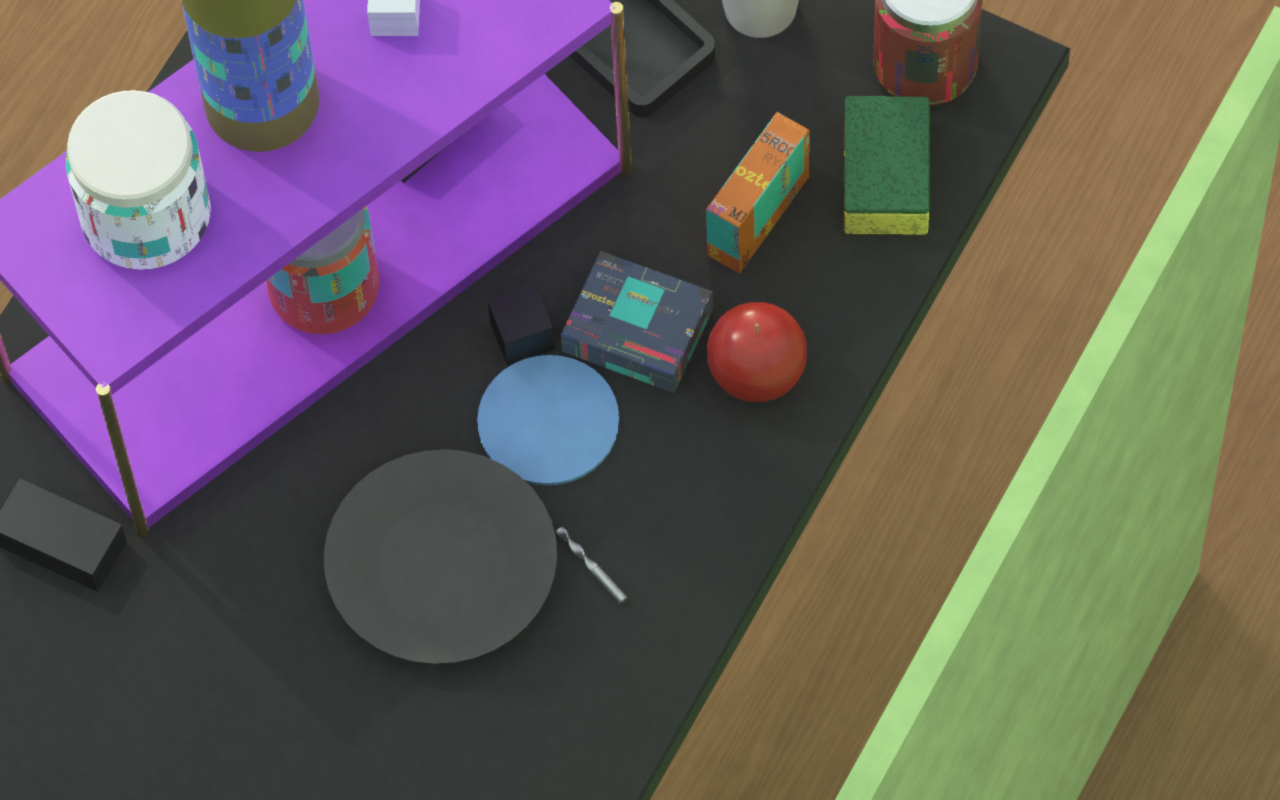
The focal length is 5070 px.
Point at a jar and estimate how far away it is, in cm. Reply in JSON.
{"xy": [137, 180], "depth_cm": 319.5}
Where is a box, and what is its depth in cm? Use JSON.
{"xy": [637, 321], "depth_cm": 347.4}
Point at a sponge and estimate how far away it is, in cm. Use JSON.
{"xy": [886, 165], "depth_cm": 351.1}
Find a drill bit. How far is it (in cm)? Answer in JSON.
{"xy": [593, 567], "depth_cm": 342.2}
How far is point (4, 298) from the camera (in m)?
4.404
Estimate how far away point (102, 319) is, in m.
3.264
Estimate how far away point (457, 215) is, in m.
3.527
